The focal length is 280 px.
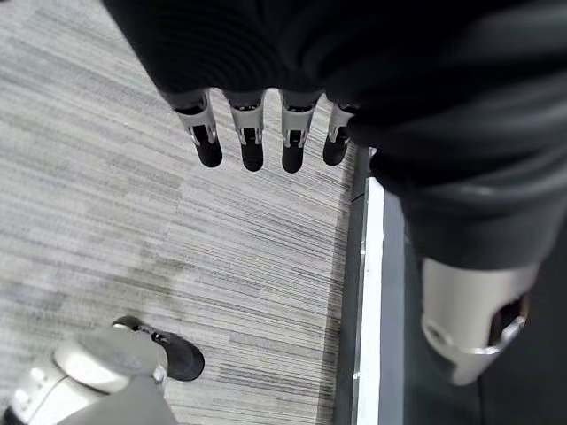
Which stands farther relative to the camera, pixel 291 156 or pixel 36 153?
pixel 36 153

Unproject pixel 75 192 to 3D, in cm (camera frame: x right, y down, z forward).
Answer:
(-42.7, -7.1, 55.7)

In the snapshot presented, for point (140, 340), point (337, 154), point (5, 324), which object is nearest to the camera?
point (337, 154)

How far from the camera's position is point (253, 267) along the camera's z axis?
0.657 m

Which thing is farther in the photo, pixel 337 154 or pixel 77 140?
pixel 77 140

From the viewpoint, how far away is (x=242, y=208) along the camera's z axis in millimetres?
691

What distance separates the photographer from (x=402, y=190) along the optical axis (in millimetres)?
60

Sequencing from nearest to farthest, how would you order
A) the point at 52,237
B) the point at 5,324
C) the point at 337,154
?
the point at 337,154 < the point at 5,324 < the point at 52,237

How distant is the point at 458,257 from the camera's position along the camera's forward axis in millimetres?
56

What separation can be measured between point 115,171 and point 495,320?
69.6 cm

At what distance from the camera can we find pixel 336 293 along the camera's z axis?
0.728m

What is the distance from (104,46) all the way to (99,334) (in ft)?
2.390

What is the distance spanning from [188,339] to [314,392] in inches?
11.99

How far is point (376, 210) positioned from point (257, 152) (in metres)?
0.529

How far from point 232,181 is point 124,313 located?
37.1 centimetres

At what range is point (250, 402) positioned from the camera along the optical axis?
570 millimetres

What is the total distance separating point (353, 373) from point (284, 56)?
1.930 ft

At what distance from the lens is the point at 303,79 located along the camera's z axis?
0.073 meters

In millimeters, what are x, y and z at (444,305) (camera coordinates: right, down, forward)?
(36, 18, 65)

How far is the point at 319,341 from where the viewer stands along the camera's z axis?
668 millimetres

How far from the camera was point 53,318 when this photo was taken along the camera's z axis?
0.486 meters

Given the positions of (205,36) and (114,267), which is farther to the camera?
(114,267)

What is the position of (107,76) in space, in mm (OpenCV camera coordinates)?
(-427, -355, 654)
